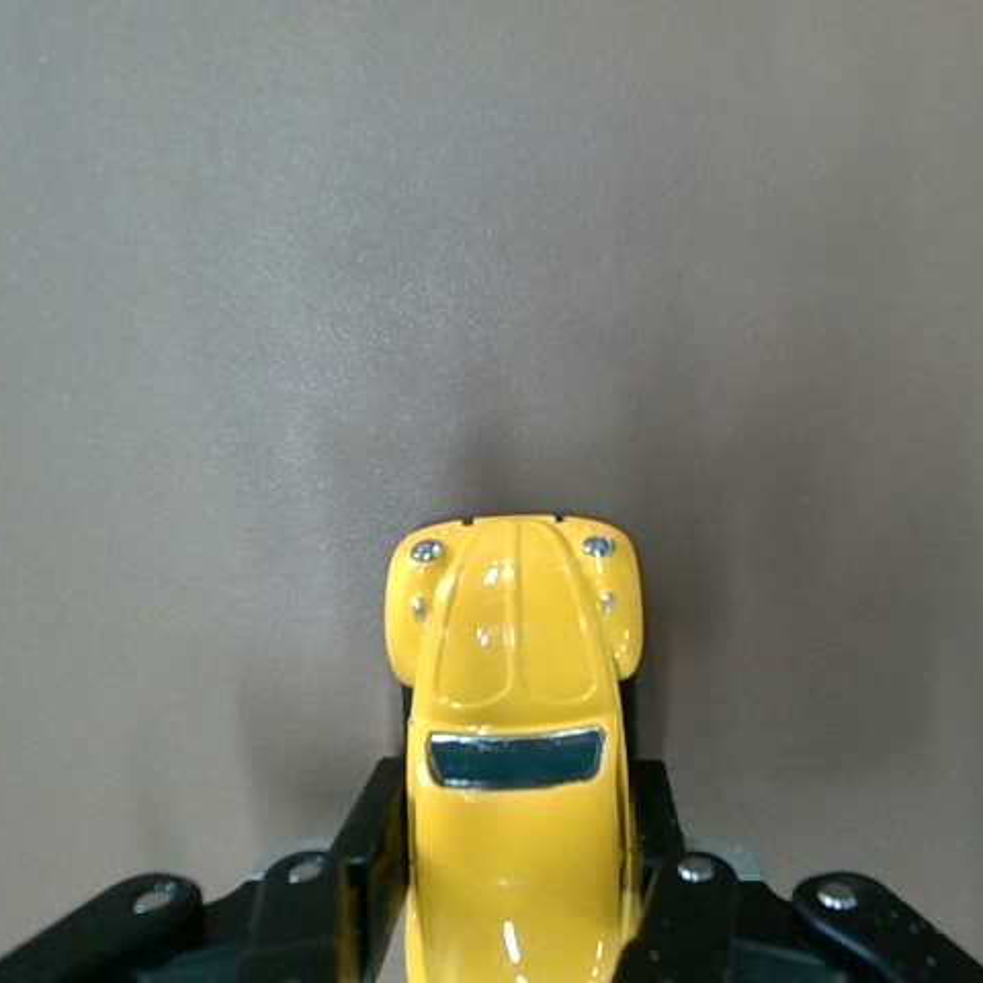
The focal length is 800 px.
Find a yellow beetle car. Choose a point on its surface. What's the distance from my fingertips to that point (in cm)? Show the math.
Where the fingertips would meet: at (519, 800), depth ≈ 16.4 cm
Yellow beetle car: at (515, 740), depth ≈ 12.9 cm
Ahead = object depth - fingertip depth = 12.9 - 16.4 = -3.5 cm
Right of the fingertips ≈ 0.1 cm
Down from the fingertips ≈ -2.3 cm
Total distance = √(ahead² + right² + down²) = √((-3.5)² + 0.1² + (-2.3)²) = 4.2 cm
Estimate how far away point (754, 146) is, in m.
0.153
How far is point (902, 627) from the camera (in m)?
0.162
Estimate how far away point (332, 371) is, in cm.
15.2
